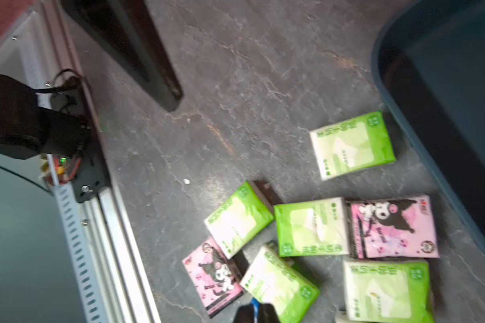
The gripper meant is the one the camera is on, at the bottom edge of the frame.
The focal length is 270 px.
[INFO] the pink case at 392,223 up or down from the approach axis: Down.
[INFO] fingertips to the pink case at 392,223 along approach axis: 143 mm.
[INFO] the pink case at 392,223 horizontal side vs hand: Right.
